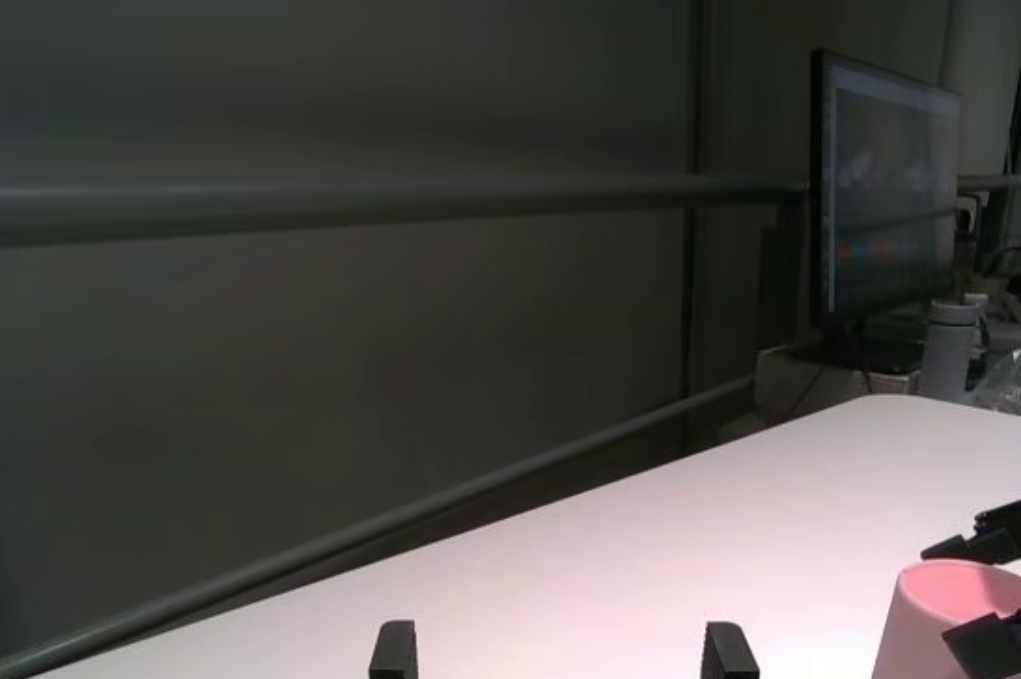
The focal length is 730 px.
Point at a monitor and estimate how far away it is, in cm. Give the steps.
Pixel: (883, 127)
Edges: (882, 309), (886, 70)
Apparent span = √((886 − 882)² + (309 − 70)²) = 239 px
Physical span ≈ 35.7 cm
Distance from the camera = focal length × physical span / apparent span = 730 × 35.7 / 239 = 109.0 cm
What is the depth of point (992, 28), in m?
2.459
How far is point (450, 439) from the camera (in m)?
1.120
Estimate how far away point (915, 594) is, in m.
0.263
